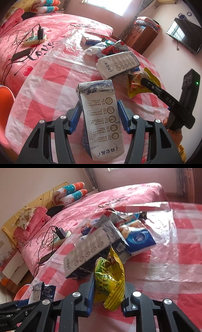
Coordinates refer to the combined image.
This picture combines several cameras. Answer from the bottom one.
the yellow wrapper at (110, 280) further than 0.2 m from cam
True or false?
false
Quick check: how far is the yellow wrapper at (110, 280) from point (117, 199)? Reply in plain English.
Somewhere around 0.940 m.
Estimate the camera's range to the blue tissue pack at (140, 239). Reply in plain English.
Maybe 0.177 m.
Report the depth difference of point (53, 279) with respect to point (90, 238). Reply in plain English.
0.060 m farther.
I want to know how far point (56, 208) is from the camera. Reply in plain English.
Its depth is about 1.777 m.
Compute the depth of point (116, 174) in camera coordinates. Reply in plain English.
2.112 m or so.
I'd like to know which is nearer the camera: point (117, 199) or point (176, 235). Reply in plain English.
Closer: point (176, 235)
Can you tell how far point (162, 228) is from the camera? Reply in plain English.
I'd estimate 0.218 m.
